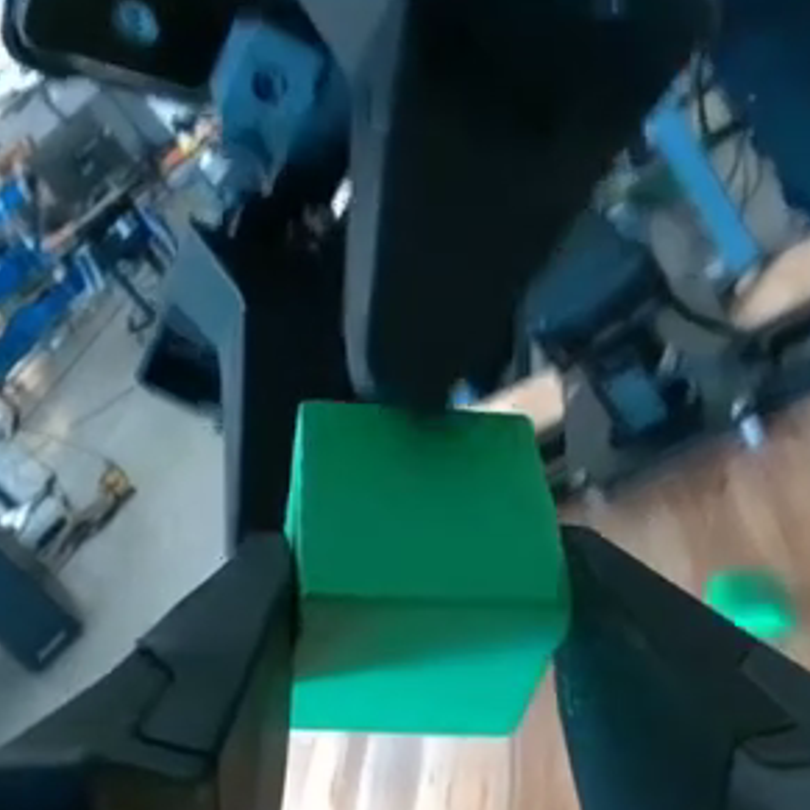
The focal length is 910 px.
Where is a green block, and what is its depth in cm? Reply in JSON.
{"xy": [416, 516], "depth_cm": 9.6}
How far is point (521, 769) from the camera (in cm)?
47.1
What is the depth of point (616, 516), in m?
0.579
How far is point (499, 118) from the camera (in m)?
0.118
